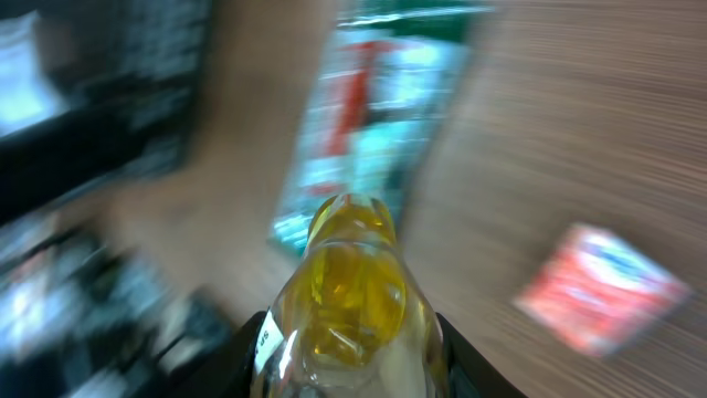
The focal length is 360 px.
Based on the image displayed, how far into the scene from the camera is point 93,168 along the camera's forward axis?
0.29 m

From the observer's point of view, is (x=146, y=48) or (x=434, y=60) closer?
(x=434, y=60)

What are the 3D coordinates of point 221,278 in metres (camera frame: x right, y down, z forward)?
(-0.199, 0.124, 0.554)

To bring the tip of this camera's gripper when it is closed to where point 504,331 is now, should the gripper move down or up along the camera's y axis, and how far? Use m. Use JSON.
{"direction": "down", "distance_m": 0.074}

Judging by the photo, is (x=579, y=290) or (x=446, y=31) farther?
(x=446, y=31)

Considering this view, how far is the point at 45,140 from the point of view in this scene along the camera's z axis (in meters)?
0.27

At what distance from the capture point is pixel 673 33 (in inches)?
8.80

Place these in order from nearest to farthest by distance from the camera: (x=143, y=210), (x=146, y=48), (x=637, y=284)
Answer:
(x=637, y=284) < (x=146, y=48) < (x=143, y=210)

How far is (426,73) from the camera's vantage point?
0.31 m

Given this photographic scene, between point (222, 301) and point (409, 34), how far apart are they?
18.07 inches

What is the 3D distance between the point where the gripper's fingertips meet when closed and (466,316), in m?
0.25

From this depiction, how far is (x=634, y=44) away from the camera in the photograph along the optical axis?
235mm

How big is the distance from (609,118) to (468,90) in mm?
105

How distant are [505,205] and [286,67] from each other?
307 millimetres

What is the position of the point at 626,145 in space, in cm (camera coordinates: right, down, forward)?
(18.7, -3.5, 23.9)

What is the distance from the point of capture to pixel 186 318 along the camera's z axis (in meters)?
0.60

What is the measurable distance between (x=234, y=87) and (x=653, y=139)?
478mm

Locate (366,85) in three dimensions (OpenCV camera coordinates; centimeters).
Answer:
(1.6, -11.1, 35.6)

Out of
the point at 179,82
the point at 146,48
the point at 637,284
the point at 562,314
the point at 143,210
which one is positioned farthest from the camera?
the point at 143,210

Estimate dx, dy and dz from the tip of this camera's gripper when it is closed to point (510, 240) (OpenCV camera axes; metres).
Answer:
(0.130, -0.001, 0.193)

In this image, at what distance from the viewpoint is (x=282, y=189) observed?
18.02 inches

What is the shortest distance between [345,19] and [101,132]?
26.1 cm

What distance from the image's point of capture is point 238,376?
0.218ft

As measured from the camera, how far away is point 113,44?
426mm

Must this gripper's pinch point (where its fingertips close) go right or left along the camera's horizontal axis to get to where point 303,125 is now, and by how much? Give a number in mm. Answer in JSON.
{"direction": "left", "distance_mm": 56}

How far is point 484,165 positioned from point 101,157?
1.051ft

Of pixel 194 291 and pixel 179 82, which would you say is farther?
pixel 194 291
